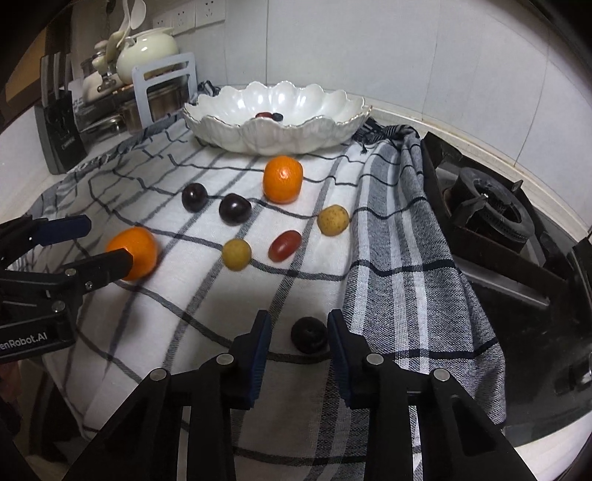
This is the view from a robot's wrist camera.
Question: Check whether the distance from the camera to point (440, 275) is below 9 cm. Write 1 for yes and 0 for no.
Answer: 0

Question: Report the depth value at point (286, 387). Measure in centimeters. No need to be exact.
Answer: Depth: 12 cm.

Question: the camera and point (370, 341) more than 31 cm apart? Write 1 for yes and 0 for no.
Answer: 0

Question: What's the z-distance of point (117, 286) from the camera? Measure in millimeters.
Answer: 146 mm or so.

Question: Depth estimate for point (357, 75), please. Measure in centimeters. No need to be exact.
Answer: Somewhere near 34 cm.

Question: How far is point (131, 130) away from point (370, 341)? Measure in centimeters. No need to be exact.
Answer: Looks like 63 cm.

